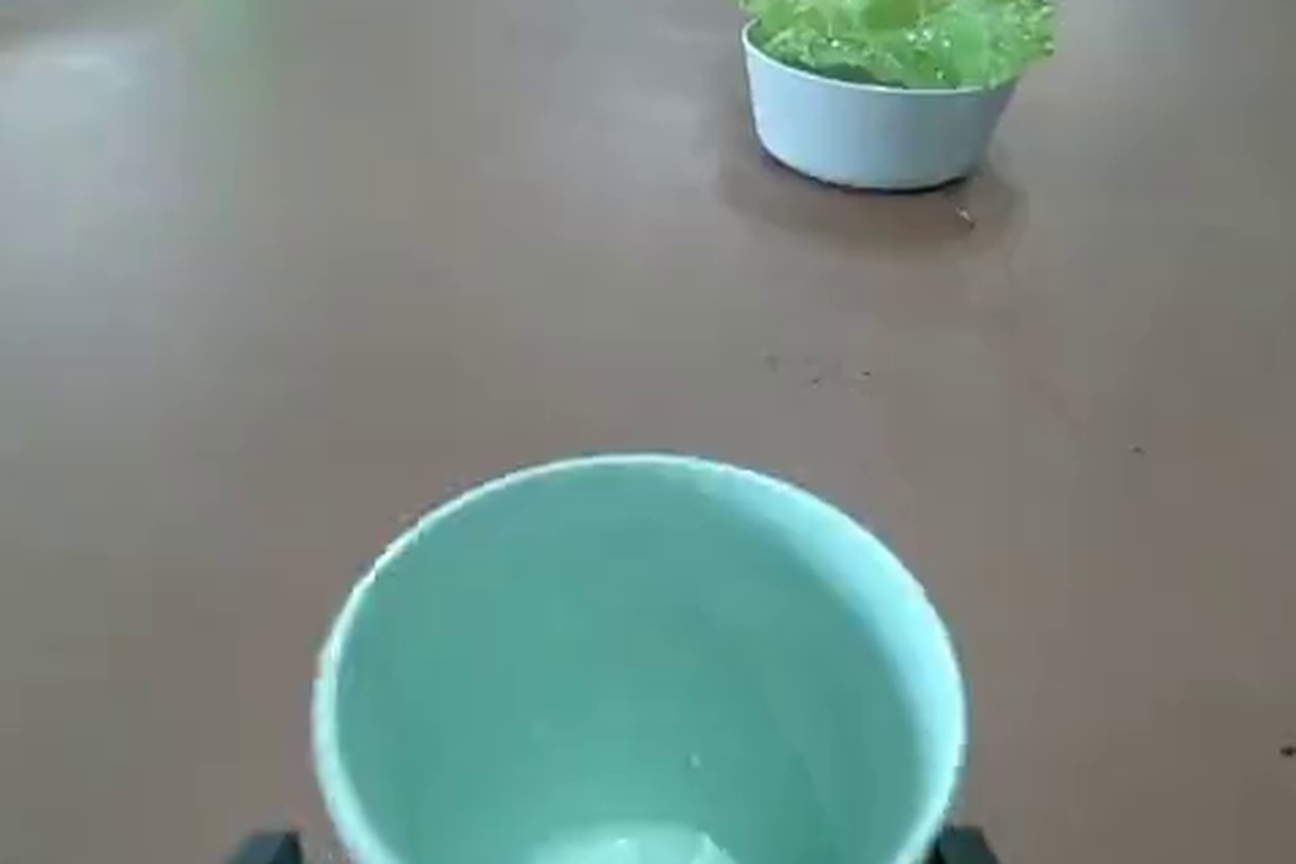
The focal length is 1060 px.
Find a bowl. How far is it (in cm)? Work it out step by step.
Pixel: (846, 134)
Edges: (749, 98), (986, 146)
Apparent size = √((986 - 749)² + (146 - 98)²) = 242 px
Real size ≈ 10.0 cm
Depth = focal length · real size / apparent size = 1060 · 10.0 / 242 = 43.8 cm
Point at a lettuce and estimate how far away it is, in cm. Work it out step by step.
Pixel: (838, 12)
Edges: (748, 10), (1052, 10)
Apparent size = 1052 - 748 = 304 px
Real size ≈ 12.9 cm
Depth = focal length · real size / apparent size = 1060 · 12.9 / 304 = 45.0 cm
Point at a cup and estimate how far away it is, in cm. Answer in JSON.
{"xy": [639, 718], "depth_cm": 17.8}
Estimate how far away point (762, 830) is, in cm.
17.8
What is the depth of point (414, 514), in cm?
26.5
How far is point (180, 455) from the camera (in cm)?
27.9
